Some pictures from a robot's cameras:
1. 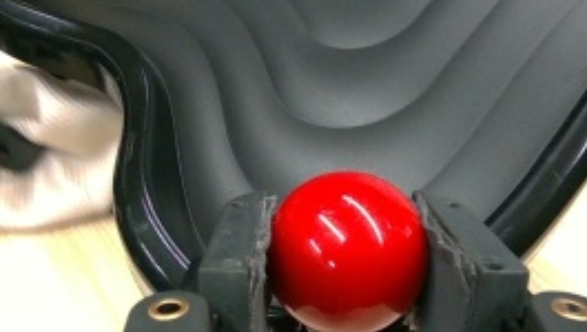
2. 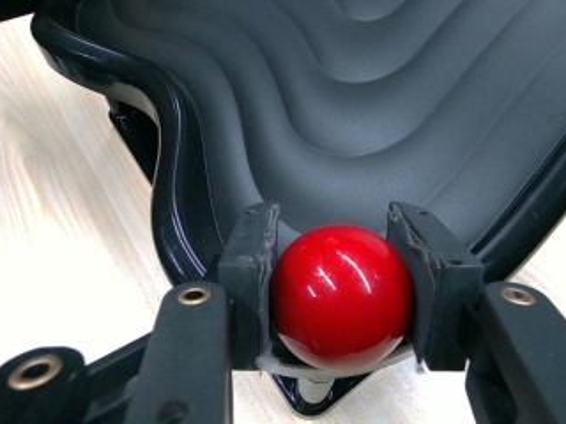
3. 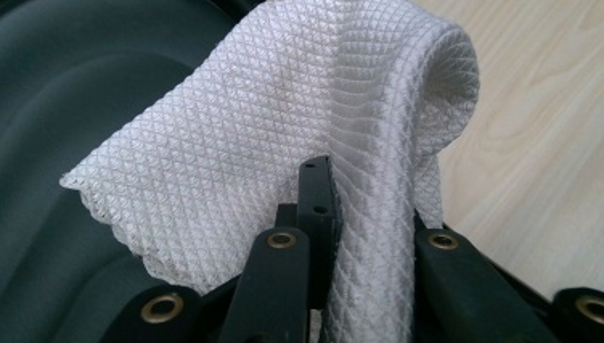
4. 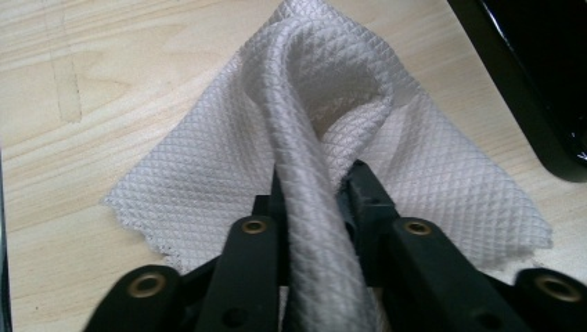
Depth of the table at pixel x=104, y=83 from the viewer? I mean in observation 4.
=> About 5 inches.
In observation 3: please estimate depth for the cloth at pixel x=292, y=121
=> It's about 6 inches away.
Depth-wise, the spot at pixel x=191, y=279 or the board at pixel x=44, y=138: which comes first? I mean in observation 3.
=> The spot at pixel x=191, y=279 is closer to the camera.
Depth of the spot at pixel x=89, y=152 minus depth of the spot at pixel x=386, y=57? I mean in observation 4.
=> By about 1 inch.
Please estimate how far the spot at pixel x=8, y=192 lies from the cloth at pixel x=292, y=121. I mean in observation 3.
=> roughly 6 inches
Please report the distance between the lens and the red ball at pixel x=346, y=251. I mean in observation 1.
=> 3 inches, roughly.
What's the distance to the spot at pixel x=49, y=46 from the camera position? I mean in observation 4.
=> That's 6 inches.
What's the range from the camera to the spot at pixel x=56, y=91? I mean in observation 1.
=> 9 inches, roughly.
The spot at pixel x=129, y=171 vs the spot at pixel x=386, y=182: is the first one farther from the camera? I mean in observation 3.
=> Yes.
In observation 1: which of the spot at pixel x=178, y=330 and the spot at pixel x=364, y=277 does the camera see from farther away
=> The spot at pixel x=364, y=277 is the farther one.
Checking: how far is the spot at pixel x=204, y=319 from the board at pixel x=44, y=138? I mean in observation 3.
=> Estimated: 7 inches.
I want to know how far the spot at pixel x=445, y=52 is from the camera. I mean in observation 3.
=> 4 inches, roughly.
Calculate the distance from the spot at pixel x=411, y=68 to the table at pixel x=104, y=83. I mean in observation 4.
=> That's roughly 5 inches.
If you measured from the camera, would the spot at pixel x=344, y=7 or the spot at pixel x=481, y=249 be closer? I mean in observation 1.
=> It looks like the spot at pixel x=481, y=249 is nearer.
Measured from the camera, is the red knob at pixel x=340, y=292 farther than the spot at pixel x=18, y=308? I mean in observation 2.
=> No.
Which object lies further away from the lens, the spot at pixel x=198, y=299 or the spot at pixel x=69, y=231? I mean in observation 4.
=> the spot at pixel x=69, y=231
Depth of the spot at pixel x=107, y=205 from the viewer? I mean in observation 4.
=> I'd estimate 5 inches.
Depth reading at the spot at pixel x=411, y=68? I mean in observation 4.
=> It's 5 inches away.
